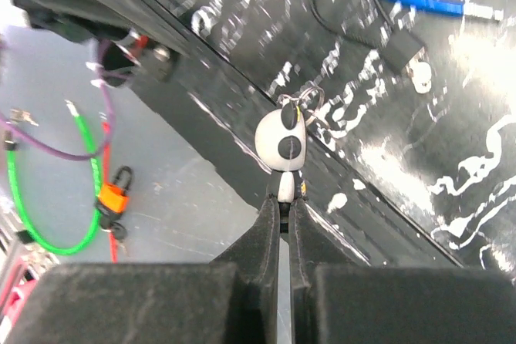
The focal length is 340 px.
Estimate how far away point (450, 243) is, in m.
0.33
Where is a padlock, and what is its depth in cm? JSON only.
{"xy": [112, 197], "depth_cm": 50.3}
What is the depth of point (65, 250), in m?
0.59
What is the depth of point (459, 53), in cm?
30.8
